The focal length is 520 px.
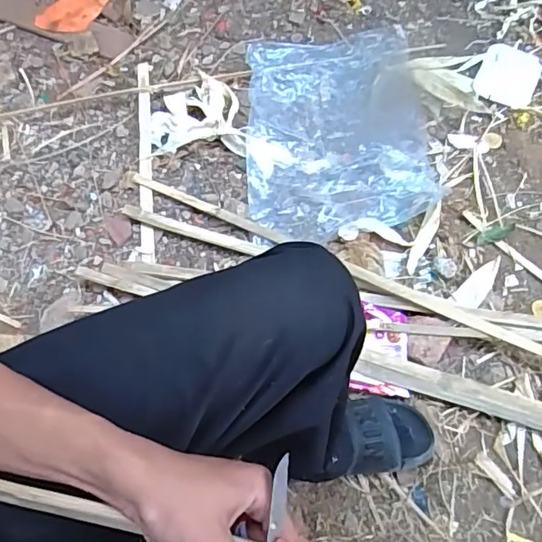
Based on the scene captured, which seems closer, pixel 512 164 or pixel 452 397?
pixel 452 397

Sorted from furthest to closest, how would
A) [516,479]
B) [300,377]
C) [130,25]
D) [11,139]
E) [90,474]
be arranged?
1. [130,25]
2. [11,139]
3. [516,479]
4. [300,377]
5. [90,474]

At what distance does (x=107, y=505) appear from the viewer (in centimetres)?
34.5

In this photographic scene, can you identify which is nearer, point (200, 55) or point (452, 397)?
point (452, 397)

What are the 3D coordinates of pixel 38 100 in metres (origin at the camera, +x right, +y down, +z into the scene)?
(-0.512, -0.375, 1.146)

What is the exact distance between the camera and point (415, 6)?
1233 millimetres

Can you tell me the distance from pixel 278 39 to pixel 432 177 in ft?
1.659

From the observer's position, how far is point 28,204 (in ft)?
3.378

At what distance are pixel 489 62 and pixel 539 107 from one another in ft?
0.520

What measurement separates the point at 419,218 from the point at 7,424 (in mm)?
777

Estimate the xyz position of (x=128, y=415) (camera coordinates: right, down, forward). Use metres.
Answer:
(-0.096, 0.098, 0.356)

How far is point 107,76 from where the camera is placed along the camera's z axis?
1178 mm

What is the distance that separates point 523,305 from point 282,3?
899 mm

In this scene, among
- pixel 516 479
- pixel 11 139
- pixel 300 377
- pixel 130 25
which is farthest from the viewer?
pixel 130 25

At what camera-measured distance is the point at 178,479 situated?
12.98 inches

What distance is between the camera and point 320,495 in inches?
30.08

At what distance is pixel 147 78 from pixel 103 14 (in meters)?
0.252

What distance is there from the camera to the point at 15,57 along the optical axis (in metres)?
1.218

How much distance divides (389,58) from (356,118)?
18.5 centimetres

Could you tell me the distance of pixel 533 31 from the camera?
1.149 meters

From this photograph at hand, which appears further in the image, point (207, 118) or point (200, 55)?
point (200, 55)

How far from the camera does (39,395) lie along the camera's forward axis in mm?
342

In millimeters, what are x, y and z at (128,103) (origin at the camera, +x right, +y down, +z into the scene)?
(-315, -371, 1149)
